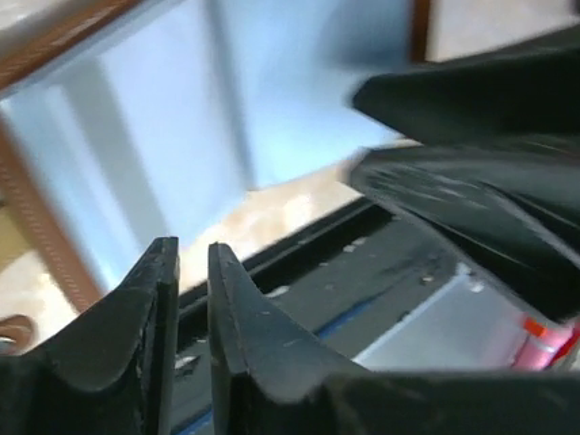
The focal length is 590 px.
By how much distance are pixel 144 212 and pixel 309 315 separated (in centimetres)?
18.1

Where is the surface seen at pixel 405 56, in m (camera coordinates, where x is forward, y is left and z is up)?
(0.216, -0.040, 0.058)

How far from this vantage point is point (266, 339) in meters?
0.086

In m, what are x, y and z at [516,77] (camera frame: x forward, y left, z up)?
(0.189, -0.068, 0.043)

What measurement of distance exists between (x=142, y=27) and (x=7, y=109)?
0.141ft

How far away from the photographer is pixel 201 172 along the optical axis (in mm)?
204

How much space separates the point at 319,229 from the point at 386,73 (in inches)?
5.31

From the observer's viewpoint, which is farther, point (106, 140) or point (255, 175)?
point (255, 175)

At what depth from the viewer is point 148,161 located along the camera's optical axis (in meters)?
0.181

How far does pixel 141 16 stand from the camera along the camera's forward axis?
151 millimetres

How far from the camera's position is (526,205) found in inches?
6.88

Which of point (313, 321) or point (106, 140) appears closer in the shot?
point (106, 140)

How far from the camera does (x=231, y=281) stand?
0.111 meters

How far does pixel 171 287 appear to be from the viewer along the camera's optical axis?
113mm

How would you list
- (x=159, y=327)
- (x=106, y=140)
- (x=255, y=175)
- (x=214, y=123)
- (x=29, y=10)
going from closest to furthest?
(x=159, y=327) < (x=29, y=10) < (x=106, y=140) < (x=214, y=123) < (x=255, y=175)

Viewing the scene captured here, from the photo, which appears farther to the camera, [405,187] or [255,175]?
[255,175]

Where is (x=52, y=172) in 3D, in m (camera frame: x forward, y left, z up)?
(0.158, 0.067, 0.013)

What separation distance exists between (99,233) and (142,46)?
0.062m

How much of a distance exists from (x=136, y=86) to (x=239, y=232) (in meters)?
0.107

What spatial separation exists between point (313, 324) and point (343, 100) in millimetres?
182

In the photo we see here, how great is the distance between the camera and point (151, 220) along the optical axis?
0.644ft

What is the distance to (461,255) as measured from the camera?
19.1 centimetres

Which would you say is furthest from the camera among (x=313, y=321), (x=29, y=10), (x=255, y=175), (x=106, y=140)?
(x=313, y=321)
